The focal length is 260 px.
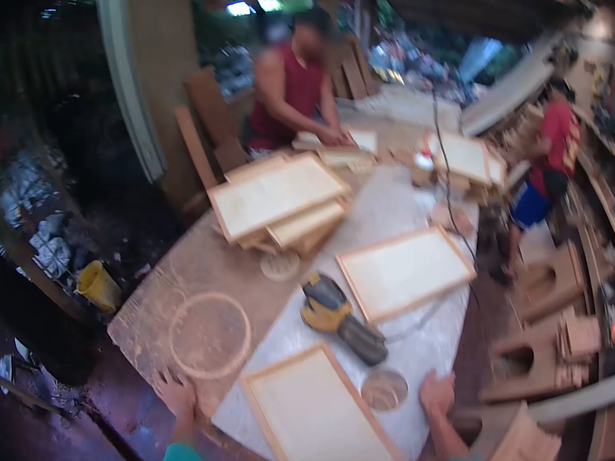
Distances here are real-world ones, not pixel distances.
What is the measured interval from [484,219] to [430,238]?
1.113 meters

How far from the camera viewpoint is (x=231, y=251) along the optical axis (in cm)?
84.8

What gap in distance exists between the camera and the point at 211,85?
158.0cm

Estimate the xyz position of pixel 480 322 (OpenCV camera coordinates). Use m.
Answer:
(1.064, 0.584, 1.309)

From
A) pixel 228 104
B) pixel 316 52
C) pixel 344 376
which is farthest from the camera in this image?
pixel 228 104

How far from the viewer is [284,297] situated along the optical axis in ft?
2.408

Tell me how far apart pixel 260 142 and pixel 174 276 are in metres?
0.810

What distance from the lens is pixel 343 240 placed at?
83.7 centimetres

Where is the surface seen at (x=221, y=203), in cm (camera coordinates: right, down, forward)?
(-25.7, -8.0, 75.6)

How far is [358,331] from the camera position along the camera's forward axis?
0.549m

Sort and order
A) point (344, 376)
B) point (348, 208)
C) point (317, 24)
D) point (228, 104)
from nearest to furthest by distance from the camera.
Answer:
point (344, 376)
point (348, 208)
point (317, 24)
point (228, 104)

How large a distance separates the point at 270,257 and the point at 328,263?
0.613 feet

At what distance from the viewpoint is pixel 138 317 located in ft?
2.241

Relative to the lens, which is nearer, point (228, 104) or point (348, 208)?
point (348, 208)

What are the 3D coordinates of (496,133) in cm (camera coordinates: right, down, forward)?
(211.0, -112.7, 226.3)

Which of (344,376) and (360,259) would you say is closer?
(344,376)

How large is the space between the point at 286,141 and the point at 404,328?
0.981 m

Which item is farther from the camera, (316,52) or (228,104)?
(228,104)

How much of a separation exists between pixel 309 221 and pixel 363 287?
0.239m

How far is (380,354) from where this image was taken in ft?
1.775

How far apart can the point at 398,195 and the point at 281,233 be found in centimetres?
52.6

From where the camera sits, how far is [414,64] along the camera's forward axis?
19.261 ft

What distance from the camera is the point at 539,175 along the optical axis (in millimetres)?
1125
